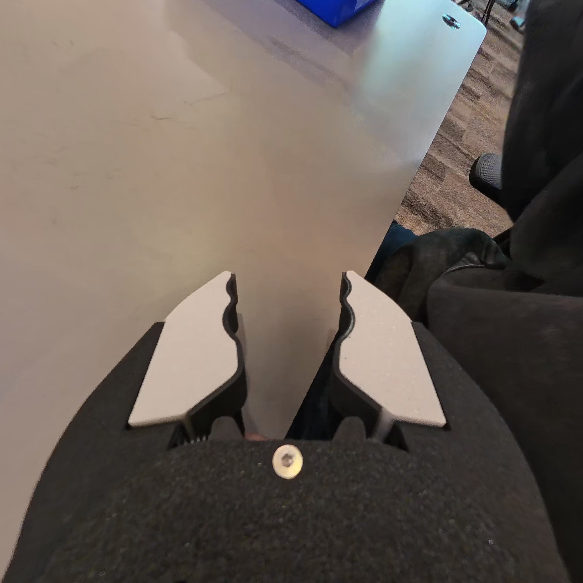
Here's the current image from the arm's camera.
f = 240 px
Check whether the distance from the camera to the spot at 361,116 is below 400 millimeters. yes
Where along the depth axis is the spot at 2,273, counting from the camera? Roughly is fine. approx. 6 inches
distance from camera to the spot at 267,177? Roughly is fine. approx. 8 inches
